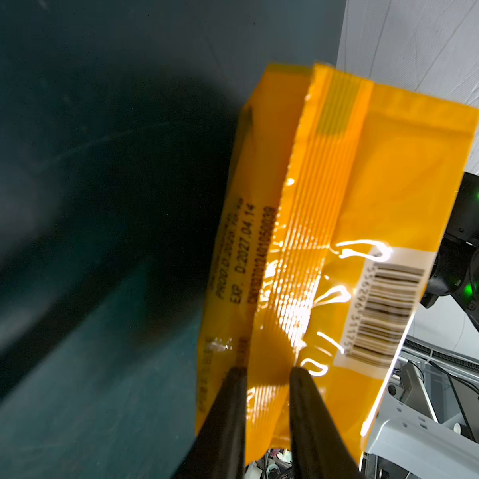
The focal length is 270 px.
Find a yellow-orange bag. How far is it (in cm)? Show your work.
Position in the image: (352, 152)
Edge pixels: (263, 453), (369, 81)
Span in pixels = √((369 - 263)² + (453 - 81)²) = 387 px
Actual span ≈ 11.5 cm
Distance = focal length · actual span / span in pixels = 270 · 11.5 / 387 = 8.0 cm
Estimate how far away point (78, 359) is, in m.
0.083
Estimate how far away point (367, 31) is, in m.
0.347
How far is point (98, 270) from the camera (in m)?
0.081
